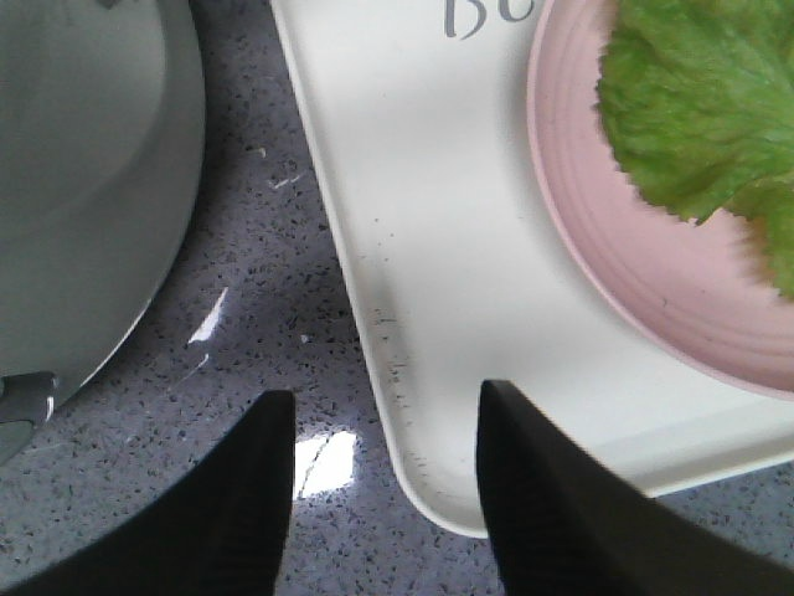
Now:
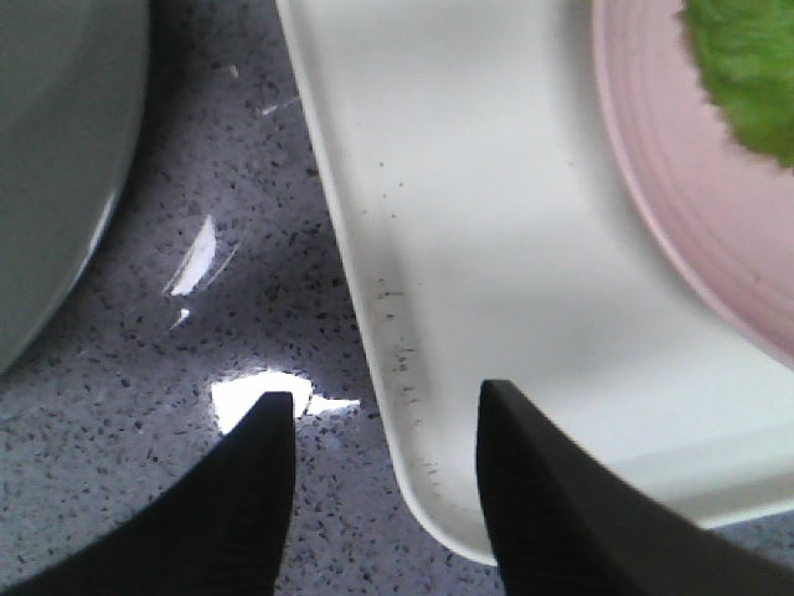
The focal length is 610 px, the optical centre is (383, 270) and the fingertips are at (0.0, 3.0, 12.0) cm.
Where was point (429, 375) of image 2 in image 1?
[417, 385]
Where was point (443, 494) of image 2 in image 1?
[430, 483]
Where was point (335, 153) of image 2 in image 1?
[341, 212]
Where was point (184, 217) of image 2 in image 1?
[222, 264]
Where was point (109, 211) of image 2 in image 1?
[172, 257]
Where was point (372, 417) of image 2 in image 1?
[372, 422]
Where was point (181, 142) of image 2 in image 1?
[222, 206]
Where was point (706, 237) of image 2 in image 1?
[623, 270]
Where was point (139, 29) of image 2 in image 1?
[198, 124]
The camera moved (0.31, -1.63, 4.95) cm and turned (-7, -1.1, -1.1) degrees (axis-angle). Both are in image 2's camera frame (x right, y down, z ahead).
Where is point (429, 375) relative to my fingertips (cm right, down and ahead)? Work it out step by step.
Same point in image 1: (417, 385)
Lens distortion: small
Corrected for the turn = (417, 385) rotated by (7, 1.1, 1.1) degrees = (427, 310)
Disparity in y = 310 - 375 = -65 px
Pixels from centre = 310 - 270 = 40 px
Depth = (focal length * move down - pixels from centre * move ahead) / disparity = (610 * (-1.63) - 40 * 4.95) / (-65) = (-994.3 - 198) / (-65) = -1192.3 / (-65) = 18.3 cm
Right of the camera = (x - centre x) * depth / focal length = (429 - 383) * 18.3 / 610 = 1.4 cm
Down from the camera = (y - centre y) * depth / focal length = (375 - 270) * 18.3 / 610 = 3.1 cm
Offset = (right, down, depth) - fingertips = (1.4, 3.1, 18.3) - (0.0, 3.0, 12.0) = (1.4, 0.1, 6.3) cm
Between the fingers? no
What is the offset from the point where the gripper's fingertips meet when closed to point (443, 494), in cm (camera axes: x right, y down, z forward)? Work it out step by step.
Same point in image 1: (430, 483)
Lens distortion: small
Corrected for the turn = (430, 483) rotated by (7, 1.1, 1.1) degrees = (437, 404)
Disparity in y = 404 - 494 = -90 px
Pixels from centre = 404 - 270 = 134 px
Depth = (focal length * move down - pixels from centre * move ahead) / disparity = (610 * (-1.63) - 134 * 4.95) / (-90) = (-994.3 - 663.3) / (-90) = -1657.6 / (-90) = 18.4 cm
Right of the camera = (x - centre x) * depth / focal length = (443 - 383) * 18.4 / 610 = 1.8 cm
Down from the camera = (y - centre y) * depth / focal length = (494 - 270) * 18.4 / 610 = 6.8 cm
Offset = (right, down, depth) - fingertips = (1.8, 6.8, 18.4) - (0.0, 3.0, 12.0) = (1.8, 3.8, 6.4) cm
Between the fingers? no
